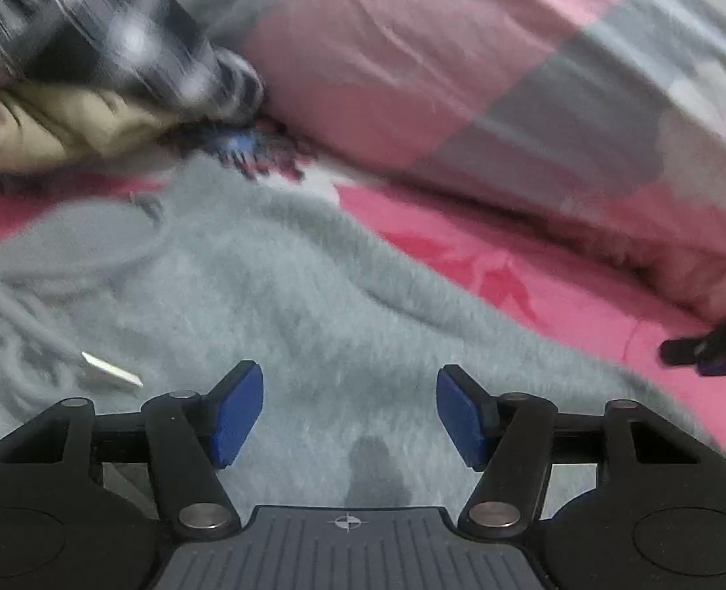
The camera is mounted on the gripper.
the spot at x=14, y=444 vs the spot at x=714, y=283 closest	spot at x=14, y=444
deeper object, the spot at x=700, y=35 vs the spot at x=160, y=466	spot at x=700, y=35
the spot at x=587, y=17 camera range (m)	0.291
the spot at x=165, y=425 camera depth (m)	0.085
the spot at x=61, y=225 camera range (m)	0.171
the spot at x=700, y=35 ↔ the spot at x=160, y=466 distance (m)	0.436
